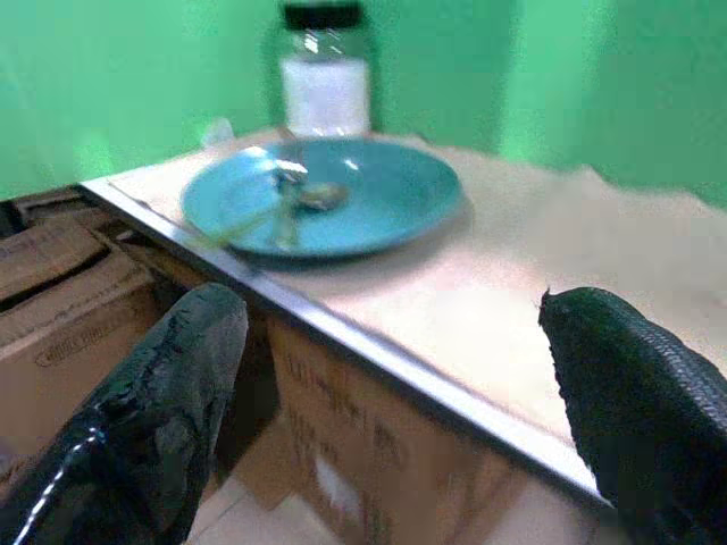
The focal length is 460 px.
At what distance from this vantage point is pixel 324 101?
535 millimetres

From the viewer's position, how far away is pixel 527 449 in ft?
0.666

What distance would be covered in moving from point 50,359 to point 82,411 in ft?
2.208

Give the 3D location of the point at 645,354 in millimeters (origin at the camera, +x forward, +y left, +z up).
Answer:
(69, -42, -13)

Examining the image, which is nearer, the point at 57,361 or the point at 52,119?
the point at 52,119

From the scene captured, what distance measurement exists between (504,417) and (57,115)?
480 mm

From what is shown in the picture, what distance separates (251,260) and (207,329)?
0.832 feet

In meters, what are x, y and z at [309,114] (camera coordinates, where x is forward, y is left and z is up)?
(0.547, 0.064, 0.182)

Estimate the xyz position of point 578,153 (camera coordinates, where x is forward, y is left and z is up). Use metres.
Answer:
(0.458, -0.214, 0.113)

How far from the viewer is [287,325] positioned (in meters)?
0.295

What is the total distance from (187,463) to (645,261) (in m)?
0.345

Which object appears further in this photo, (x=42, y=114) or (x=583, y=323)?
(x=42, y=114)

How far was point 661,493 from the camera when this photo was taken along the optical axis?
65 mm

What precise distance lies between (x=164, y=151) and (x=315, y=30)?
21.5cm

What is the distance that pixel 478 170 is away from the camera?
474mm

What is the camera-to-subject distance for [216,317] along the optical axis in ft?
0.278

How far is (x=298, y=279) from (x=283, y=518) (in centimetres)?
70.3

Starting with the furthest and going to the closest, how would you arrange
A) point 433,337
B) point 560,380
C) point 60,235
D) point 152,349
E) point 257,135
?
point 60,235, point 257,135, point 433,337, point 560,380, point 152,349

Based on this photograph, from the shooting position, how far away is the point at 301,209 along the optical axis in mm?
399

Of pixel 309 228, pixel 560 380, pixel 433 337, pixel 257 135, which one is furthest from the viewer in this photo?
pixel 257 135

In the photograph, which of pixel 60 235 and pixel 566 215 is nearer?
pixel 566 215

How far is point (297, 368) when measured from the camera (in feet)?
2.068

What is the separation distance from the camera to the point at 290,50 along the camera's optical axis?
525 mm
